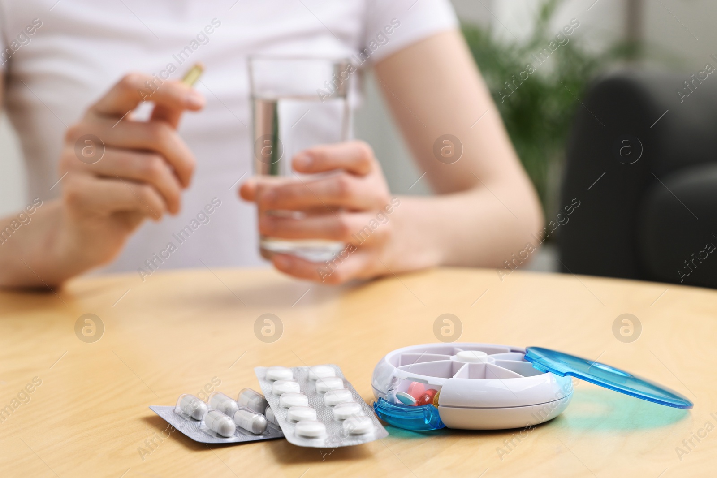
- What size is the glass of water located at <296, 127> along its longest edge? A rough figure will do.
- 13 centimeters
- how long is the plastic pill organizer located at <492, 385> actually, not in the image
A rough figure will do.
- 14 centimeters
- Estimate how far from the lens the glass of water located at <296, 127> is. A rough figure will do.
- 70 centimeters
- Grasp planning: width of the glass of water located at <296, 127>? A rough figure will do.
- 7 centimeters
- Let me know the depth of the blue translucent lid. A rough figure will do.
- 48 centimeters
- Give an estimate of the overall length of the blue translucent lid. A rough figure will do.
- 8 centimeters
